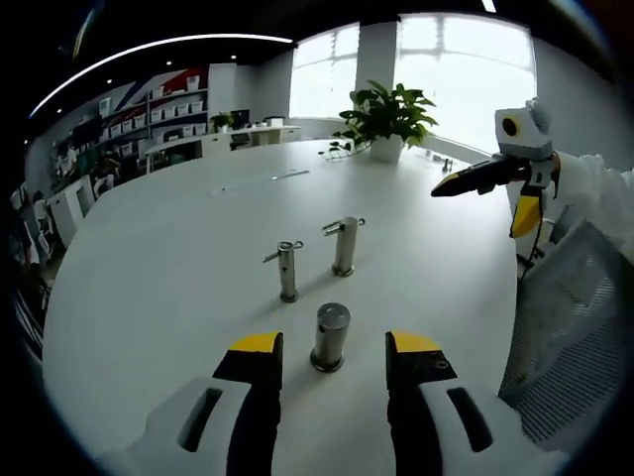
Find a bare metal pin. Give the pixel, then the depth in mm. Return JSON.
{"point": [331, 333], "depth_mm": 113}
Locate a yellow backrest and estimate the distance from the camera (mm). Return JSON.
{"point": null, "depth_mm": null}
